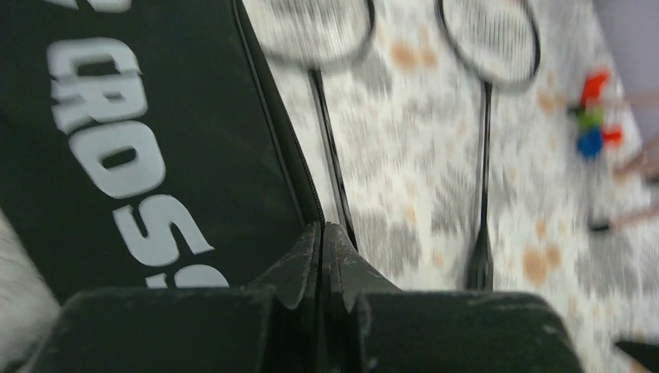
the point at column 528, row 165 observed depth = 46cm
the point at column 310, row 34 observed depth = 37cm
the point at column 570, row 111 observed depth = 54cm
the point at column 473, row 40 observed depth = 48cm
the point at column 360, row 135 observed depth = 37cm
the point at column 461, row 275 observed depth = 37cm
